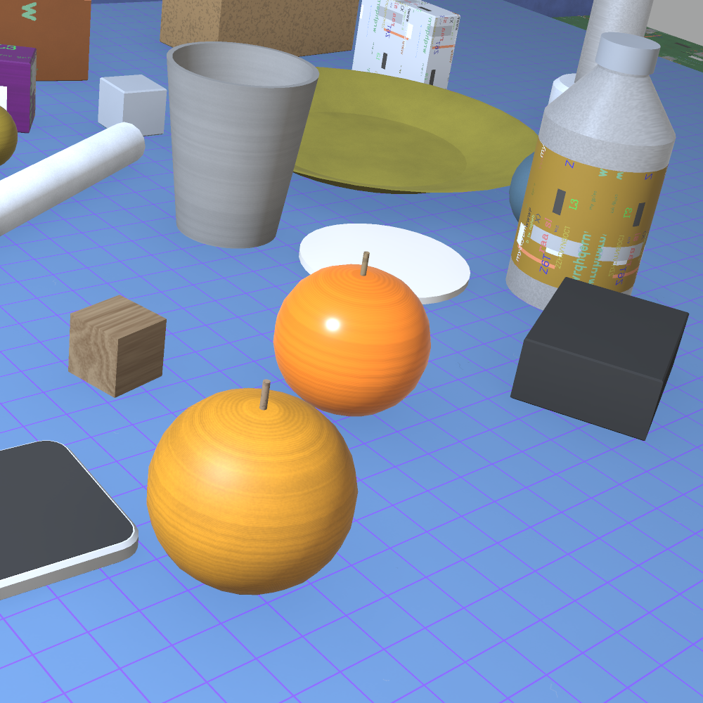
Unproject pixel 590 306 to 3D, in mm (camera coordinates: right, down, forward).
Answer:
(115, -21, 578)

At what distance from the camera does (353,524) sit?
451 mm

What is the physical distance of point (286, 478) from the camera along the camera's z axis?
374 mm

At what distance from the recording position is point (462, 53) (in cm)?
110.4

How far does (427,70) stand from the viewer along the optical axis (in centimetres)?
93.1

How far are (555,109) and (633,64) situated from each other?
4.5cm

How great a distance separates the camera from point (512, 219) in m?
0.75

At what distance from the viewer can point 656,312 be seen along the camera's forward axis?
1.915ft

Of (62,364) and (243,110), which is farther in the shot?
(243,110)

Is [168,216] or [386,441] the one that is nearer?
[386,441]

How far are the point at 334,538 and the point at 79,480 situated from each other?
4.15 inches

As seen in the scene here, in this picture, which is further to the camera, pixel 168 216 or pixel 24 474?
pixel 168 216

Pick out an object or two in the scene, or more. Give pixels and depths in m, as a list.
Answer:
- coaster (391, 255): 0.666 m
- cube (117, 345): 0.492 m

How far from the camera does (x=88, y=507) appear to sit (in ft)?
1.39

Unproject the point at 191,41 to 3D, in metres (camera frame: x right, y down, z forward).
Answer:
(-0.128, -0.248, 0.961)

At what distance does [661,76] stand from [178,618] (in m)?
0.89

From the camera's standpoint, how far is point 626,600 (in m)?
0.43

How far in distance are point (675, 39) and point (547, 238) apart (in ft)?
17.08
